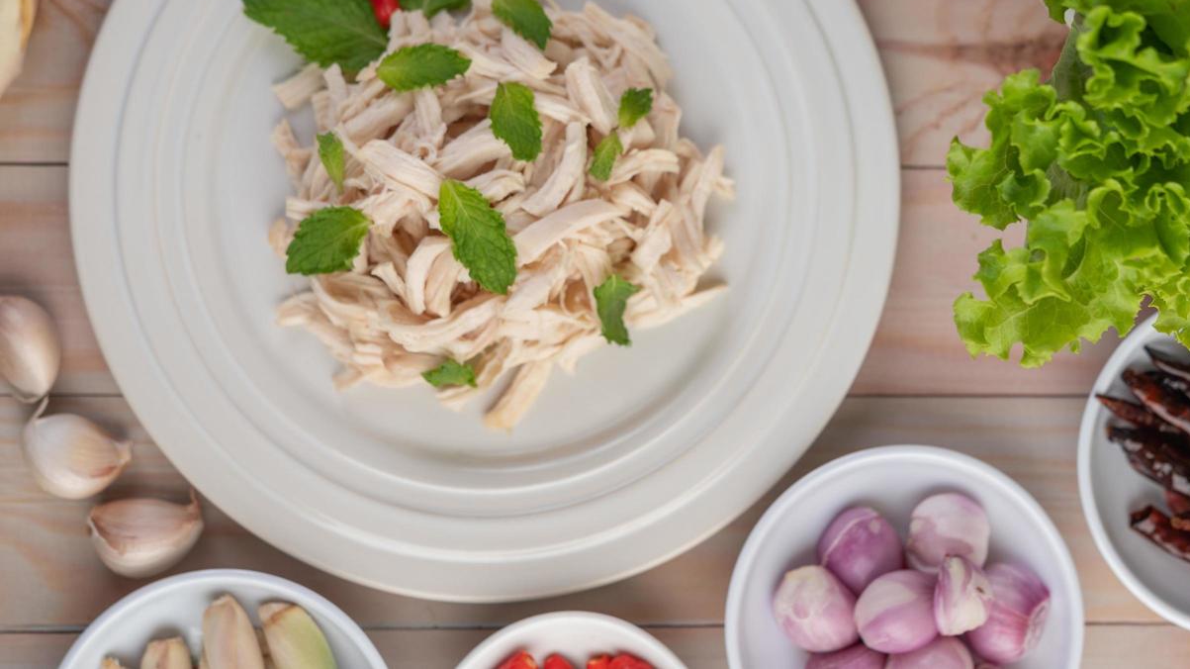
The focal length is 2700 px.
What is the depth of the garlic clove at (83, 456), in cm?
81.3
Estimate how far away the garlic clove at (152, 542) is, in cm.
81.4
